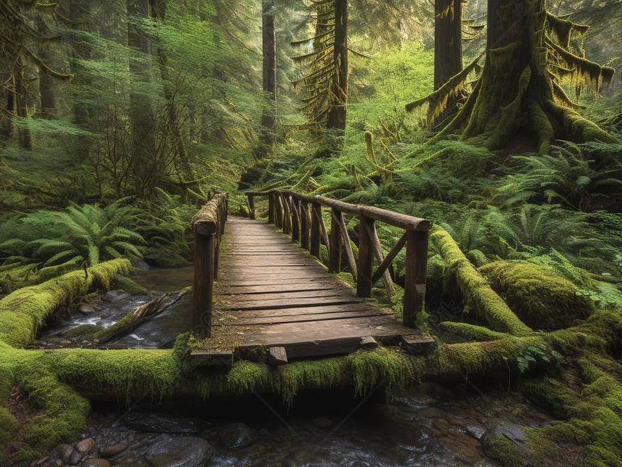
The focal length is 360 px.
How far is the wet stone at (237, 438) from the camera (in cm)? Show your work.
Edges: (218, 436), (253, 436)
True size ≈ 27.5 cm
Size in pixels = 253 - 218 = 35 px
Distance from the camera = focal length · true size / size in pixels = 360 · 27.5 / 35 = 282.9 cm
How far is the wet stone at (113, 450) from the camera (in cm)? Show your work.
Edges: (98, 453), (127, 446)
True size ≈ 21.2 cm
Size in pixels = √((127 - 98)² + (453 - 446)²) = 30 px
Distance from the camera = focal length · true size / size in pixels = 360 · 21.2 / 30 = 254.4 cm
